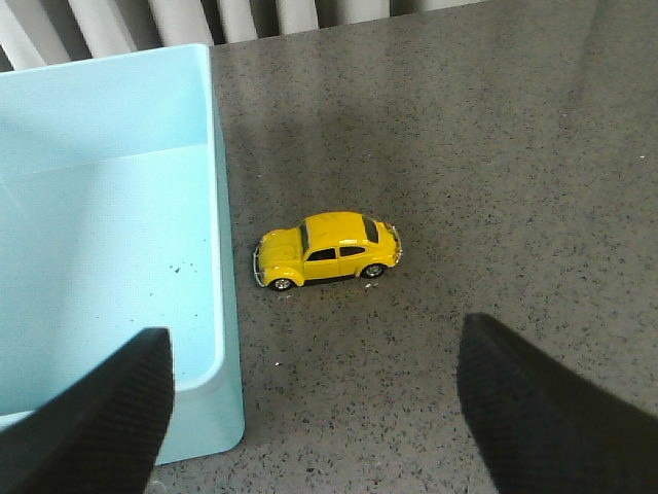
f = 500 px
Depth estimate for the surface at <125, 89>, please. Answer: Approx. 44.9 centimetres
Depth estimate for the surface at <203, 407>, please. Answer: Approx. 23.9 centimetres
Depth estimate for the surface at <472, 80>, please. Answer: Approx. 54.5 centimetres
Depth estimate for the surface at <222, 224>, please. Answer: Approx. 31.9 centimetres
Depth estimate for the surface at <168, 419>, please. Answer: Approx. 10.4 centimetres
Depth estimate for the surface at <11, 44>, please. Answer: Approx. 61.3 centimetres
